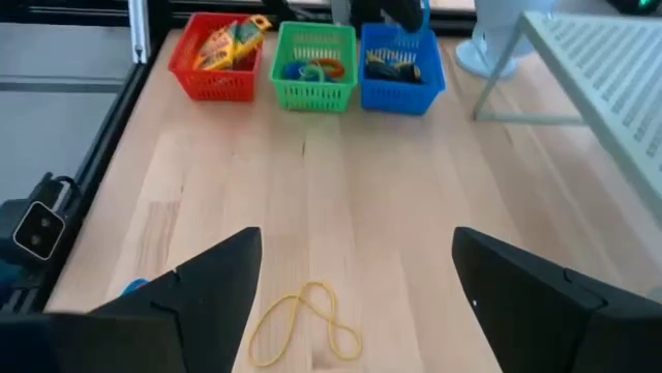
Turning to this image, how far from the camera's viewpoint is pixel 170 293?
0.064m

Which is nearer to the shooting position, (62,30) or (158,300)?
(158,300)

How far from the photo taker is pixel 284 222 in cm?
36.5

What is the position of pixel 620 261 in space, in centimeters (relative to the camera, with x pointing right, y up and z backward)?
(31.6, -8.4, -36.2)

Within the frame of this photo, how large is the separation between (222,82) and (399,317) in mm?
361

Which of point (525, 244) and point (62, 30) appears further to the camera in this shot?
point (62, 30)

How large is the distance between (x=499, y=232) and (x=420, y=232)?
9.1 centimetres

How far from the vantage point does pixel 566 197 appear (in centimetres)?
41.2

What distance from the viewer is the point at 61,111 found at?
5.163ft

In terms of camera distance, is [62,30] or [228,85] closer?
[228,85]

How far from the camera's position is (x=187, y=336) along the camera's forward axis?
62 millimetres

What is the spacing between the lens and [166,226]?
0.352 m

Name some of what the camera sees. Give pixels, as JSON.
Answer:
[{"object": "green basket", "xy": [313, 63]}]

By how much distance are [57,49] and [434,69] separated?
2253 mm

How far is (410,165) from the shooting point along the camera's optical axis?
0.428m

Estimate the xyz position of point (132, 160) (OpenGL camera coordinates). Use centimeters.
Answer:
(-23.8, 2.9, -40.4)

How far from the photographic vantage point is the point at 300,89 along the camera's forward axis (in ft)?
1.438

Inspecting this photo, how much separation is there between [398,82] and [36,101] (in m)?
1.902
